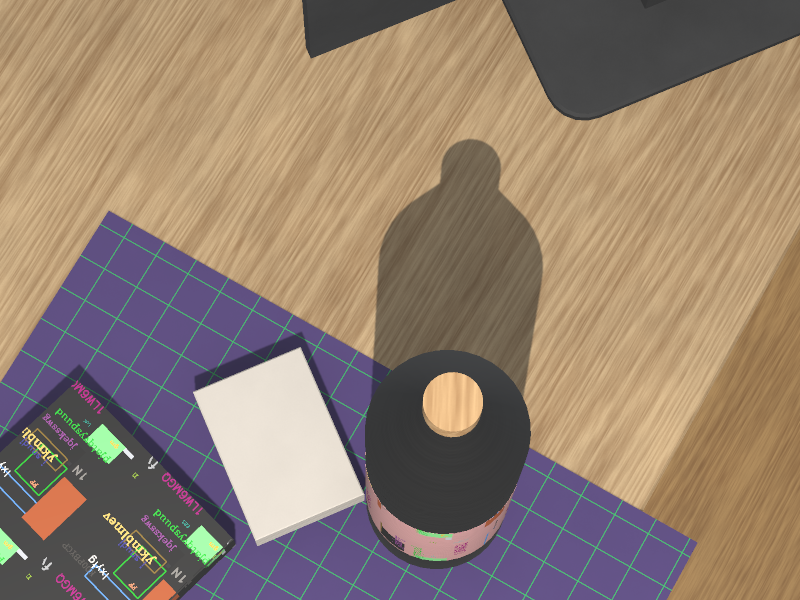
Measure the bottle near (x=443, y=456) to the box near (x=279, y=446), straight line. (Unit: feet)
0.9
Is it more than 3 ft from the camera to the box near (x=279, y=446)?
Yes.
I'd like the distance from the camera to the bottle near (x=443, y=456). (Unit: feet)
3.9
